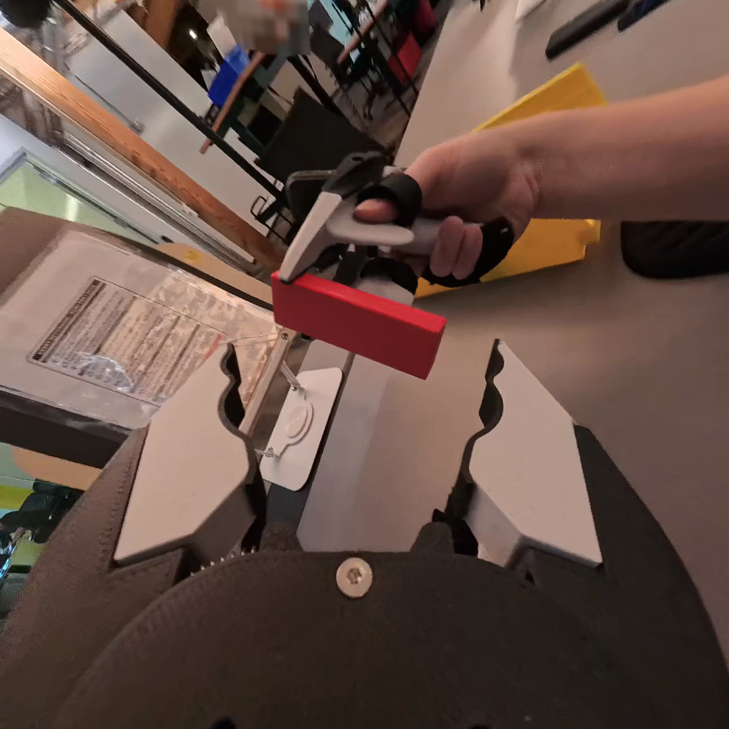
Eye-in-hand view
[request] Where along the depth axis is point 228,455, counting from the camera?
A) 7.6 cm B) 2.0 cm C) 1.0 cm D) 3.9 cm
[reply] A
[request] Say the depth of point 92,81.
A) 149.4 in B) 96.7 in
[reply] A
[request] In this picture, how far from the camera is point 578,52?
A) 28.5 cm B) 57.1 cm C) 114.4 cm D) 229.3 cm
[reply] B
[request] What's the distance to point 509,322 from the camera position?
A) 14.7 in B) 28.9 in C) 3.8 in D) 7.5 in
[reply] A
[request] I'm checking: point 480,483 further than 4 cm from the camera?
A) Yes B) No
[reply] A
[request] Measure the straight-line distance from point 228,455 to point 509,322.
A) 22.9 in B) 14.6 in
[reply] B
